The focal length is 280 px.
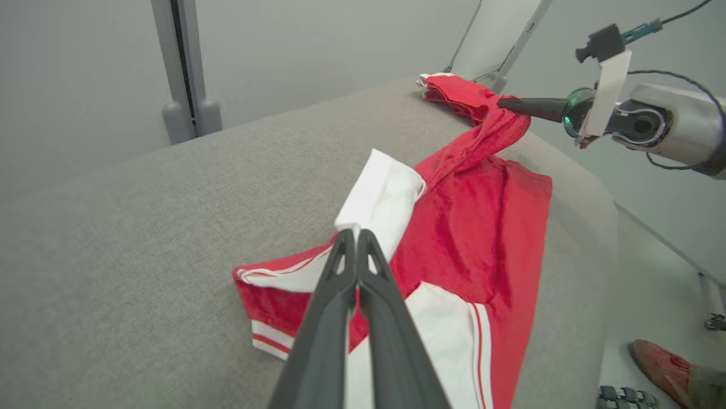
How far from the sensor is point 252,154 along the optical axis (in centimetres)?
31.3

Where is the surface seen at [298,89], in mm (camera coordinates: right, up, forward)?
(-170, 332, 705)

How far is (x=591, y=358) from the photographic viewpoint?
27.6cm

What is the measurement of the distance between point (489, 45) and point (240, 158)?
1141 mm

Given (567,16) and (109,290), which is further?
(567,16)

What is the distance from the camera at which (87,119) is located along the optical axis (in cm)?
43.6

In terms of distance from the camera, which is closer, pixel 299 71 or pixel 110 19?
pixel 110 19

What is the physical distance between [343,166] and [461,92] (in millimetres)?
319

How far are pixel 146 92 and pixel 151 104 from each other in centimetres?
2.5

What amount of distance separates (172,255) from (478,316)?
0.844 ft

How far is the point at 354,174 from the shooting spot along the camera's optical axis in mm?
324

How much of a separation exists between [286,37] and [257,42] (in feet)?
0.23

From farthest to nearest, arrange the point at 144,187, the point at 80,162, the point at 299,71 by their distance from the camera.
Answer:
the point at 299,71
the point at 80,162
the point at 144,187

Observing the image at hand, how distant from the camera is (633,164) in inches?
36.72

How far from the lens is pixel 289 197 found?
278mm

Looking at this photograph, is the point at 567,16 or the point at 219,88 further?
the point at 567,16

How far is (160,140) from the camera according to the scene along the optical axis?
551mm

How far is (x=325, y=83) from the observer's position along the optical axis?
752mm

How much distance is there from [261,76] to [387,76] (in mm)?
452

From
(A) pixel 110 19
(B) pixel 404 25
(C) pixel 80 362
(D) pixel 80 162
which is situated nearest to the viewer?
(C) pixel 80 362

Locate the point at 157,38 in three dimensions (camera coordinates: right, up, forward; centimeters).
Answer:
(-34.5, 30.0, 43.7)

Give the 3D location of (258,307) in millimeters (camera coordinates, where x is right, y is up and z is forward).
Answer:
(-76, -64, 195)

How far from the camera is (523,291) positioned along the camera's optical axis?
26.4 cm
